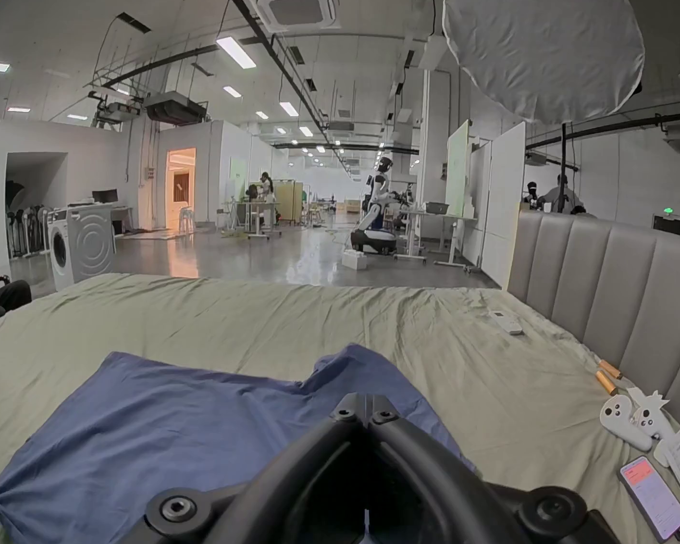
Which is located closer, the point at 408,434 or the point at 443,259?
the point at 408,434

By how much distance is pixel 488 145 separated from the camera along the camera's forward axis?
3.005 meters

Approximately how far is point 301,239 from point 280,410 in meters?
5.227

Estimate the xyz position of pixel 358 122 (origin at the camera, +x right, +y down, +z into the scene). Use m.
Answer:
(0.444, -4.287, 7.077)

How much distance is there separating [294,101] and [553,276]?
7.875 metres

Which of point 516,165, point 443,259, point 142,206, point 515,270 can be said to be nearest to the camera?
point 515,270

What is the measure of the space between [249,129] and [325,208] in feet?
11.514

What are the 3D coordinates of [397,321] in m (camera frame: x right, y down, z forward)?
(0.158, 0.137, 0.730)

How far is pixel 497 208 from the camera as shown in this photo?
2.761 meters

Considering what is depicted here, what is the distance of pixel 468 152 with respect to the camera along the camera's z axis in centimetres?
339.3

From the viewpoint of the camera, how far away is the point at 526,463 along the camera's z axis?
25.8 centimetres

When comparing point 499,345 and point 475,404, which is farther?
point 499,345

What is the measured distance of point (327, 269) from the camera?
3396 mm

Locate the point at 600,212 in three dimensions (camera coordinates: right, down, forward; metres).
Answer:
(6.923, -1.707, 4.934)

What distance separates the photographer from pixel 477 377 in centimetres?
47.2

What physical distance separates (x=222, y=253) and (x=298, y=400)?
431.6 centimetres

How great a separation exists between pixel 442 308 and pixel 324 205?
656.3cm

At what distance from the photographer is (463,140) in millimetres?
3467

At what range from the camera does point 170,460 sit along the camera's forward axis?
265 millimetres

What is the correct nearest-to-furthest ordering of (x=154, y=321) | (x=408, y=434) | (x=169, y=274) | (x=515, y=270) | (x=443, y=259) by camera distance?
(x=408, y=434) < (x=154, y=321) < (x=515, y=270) < (x=169, y=274) < (x=443, y=259)

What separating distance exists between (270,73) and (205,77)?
1806mm

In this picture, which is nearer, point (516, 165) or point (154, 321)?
point (154, 321)

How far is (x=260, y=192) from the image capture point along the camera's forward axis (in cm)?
624.7
